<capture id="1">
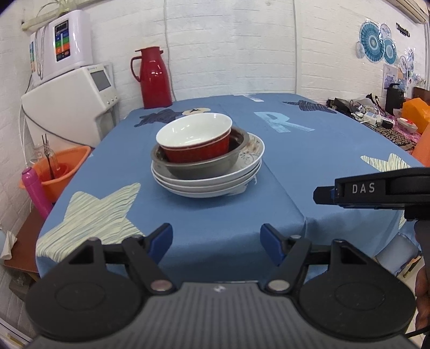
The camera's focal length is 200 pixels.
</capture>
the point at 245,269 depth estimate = 24.8 cm
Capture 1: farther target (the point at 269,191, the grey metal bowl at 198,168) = the point at 269,191
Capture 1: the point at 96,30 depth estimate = 64.2 cm
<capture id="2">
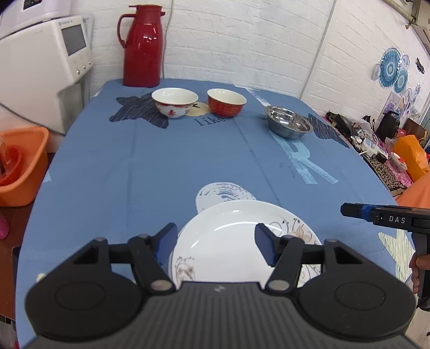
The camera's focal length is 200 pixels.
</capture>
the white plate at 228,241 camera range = 25.4 cm
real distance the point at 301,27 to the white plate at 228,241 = 91.8 cm
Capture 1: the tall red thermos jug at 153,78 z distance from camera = 77.3 cm
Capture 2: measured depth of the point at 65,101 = 47.8 cm
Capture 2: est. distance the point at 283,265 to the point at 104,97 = 64.7 cm
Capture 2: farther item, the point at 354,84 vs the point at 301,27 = the point at 354,84
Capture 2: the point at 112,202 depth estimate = 26.5 cm
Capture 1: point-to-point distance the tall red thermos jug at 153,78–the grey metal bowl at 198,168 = 73.1 cm
